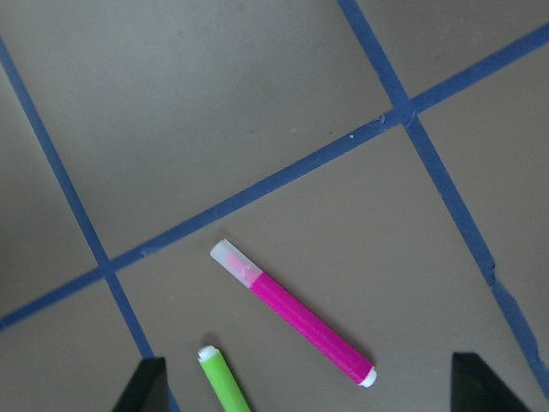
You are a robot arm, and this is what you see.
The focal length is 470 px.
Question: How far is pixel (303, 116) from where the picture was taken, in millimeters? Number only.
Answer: 301

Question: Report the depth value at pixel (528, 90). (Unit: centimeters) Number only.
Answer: 26.5

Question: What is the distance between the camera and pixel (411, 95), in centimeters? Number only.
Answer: 28.2

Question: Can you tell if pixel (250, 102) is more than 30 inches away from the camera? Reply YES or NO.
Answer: NO.

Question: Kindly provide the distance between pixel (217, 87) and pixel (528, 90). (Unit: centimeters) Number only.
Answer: 19.0

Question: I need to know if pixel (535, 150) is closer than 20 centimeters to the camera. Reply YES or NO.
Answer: NO.

